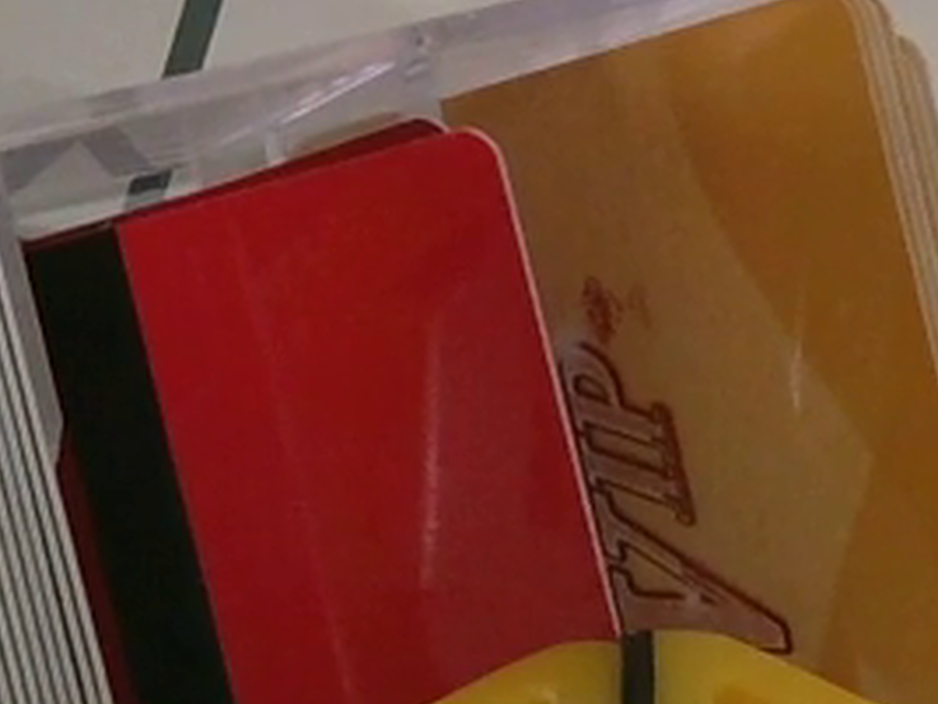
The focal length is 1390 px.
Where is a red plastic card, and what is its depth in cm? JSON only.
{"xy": [313, 446], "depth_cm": 10.1}
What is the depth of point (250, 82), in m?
0.154
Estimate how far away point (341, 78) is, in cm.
15.7
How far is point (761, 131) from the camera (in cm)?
10.4
